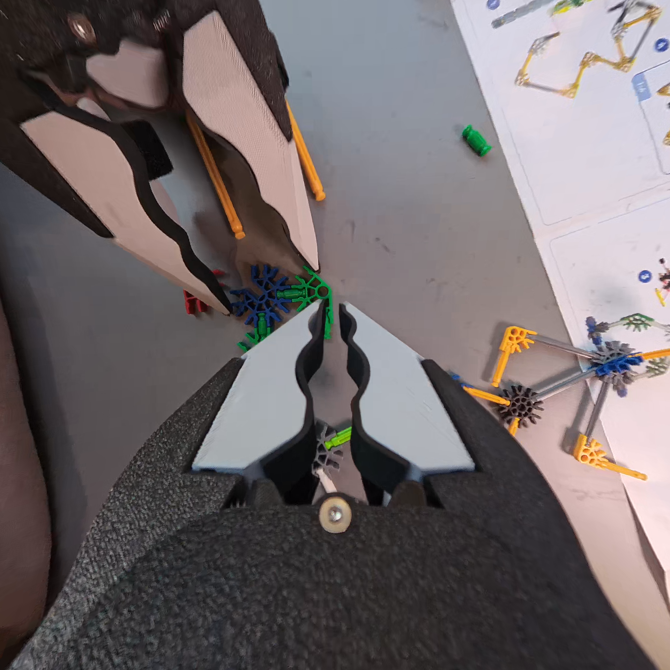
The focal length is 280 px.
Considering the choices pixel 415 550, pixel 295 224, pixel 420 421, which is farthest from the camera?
pixel 295 224

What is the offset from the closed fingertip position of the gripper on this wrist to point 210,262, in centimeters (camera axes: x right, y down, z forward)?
(-7.8, -3.1, 2.4)

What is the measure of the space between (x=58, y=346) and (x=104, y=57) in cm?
17.1

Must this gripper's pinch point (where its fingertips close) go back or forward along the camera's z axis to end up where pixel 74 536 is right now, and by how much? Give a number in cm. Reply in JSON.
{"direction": "forward", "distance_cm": 3.6}

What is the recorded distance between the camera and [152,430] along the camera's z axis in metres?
0.183

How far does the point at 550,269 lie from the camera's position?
6.15 inches

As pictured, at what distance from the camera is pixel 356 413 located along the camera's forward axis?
3.04 inches

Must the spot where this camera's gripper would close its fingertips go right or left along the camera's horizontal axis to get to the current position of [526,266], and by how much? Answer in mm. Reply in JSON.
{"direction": "right", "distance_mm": 107}

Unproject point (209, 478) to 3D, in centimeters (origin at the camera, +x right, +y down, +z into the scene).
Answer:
(-2.7, 3.1, 6.1)

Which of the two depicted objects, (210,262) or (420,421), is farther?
(210,262)

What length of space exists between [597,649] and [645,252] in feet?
0.633

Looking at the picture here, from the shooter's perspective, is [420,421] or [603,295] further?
[603,295]

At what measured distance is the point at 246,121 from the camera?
10.8 centimetres

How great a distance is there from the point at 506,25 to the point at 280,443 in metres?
0.240

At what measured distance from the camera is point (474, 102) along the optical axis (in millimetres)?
157

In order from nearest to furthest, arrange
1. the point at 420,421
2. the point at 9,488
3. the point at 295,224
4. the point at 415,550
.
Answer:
the point at 415,550 < the point at 420,421 < the point at 295,224 < the point at 9,488

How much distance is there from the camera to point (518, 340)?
0.154 meters

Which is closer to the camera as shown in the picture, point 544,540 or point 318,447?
point 544,540

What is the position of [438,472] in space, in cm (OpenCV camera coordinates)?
(2.3, 3.1, 6.3)

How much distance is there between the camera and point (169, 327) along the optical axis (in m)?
0.180

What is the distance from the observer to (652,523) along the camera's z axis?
0.152m

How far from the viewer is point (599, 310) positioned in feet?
0.506

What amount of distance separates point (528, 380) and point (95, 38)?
0.228 m

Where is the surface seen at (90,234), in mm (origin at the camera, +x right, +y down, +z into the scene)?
(-160, -65, 183)

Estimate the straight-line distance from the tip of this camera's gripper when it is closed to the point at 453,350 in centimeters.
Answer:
7.3

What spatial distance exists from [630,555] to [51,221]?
1.317 feet

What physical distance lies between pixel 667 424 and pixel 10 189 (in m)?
0.423
